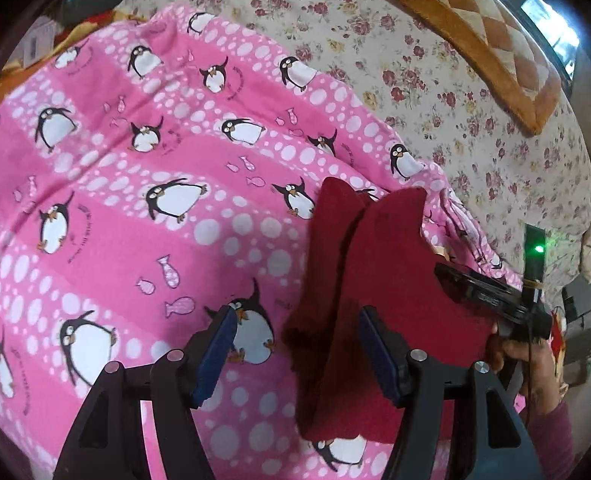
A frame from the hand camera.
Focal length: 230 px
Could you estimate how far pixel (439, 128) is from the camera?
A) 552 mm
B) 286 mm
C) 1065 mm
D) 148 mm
B)
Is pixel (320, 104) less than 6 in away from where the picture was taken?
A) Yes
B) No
B)
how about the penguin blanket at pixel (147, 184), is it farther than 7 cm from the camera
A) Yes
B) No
A)
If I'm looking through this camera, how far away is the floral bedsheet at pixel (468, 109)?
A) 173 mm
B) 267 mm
B)
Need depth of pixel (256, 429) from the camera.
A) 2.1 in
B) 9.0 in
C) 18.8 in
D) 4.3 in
D)
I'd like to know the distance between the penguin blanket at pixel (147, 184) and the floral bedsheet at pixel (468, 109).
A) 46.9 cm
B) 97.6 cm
A)
